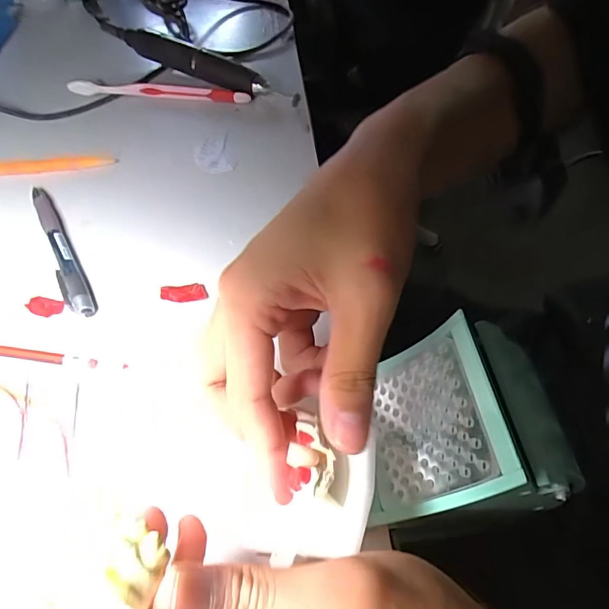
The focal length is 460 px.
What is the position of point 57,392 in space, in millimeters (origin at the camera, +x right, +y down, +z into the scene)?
(-143, 51, 263)

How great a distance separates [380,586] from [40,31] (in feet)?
2.35

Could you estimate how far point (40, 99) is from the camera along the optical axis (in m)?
0.61

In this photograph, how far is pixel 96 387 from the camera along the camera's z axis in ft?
0.86

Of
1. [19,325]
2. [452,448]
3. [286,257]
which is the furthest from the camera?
[19,325]

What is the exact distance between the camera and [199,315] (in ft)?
0.94

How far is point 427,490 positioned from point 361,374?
0.07 metres

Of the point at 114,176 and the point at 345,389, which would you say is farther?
the point at 114,176

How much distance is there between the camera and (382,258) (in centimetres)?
16.8

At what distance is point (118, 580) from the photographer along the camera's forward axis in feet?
0.38

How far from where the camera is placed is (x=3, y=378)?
0.876 ft

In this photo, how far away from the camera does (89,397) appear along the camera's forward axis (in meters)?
0.26

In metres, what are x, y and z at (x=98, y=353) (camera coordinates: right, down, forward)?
(-0.123, 0.029, 0.272)

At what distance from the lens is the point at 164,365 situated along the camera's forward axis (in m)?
0.27

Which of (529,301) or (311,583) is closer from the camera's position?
(311,583)

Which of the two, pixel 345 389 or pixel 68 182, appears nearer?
pixel 345 389

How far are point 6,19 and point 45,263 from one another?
1.235ft

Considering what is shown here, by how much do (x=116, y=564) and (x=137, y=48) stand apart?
47.7cm

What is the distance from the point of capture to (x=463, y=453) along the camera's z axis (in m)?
0.19

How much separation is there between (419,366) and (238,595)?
0.12 meters

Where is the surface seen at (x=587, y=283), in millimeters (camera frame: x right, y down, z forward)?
(310, -22, 498)

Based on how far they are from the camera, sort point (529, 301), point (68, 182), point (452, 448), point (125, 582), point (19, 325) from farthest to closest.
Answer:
point (529, 301) → point (68, 182) → point (19, 325) → point (452, 448) → point (125, 582)

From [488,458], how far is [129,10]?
0.65 meters
